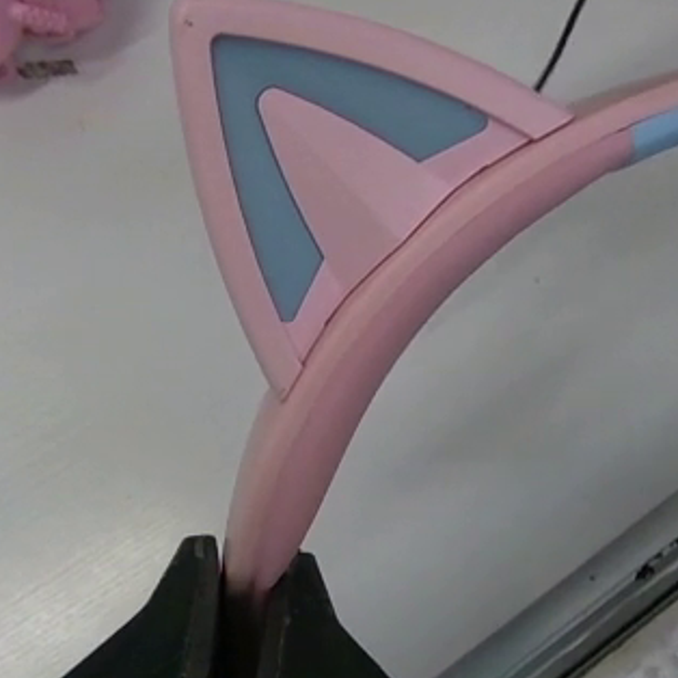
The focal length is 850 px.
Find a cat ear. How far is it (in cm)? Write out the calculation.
Location: (335, 126)
Edge pixels: (180, 0), (406, 235)
Span in pixels = sqrt((406 - 180)^2 + (235 - 0)^2) = 326 px
Physical span ≈ 4.1 cm
Distance from the camera = focal length * physical span / span in pixels = 850 * 4.1 / 326 = 10.7 cm
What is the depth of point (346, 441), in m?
0.122
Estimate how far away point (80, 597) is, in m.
0.425
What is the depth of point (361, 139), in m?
0.109
